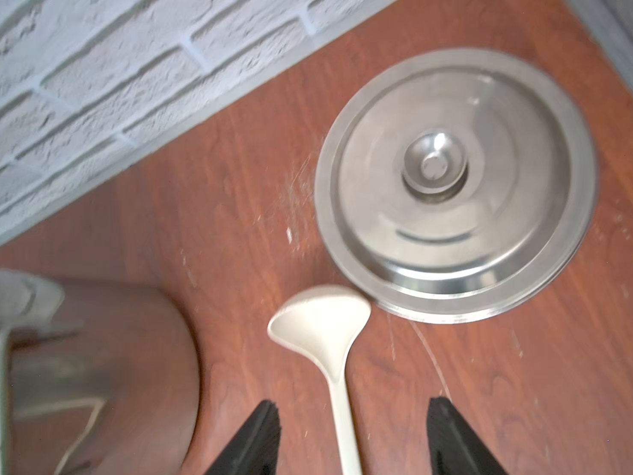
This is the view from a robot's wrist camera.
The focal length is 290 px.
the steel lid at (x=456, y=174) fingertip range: 8.5 inches
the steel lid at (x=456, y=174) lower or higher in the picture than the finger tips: higher
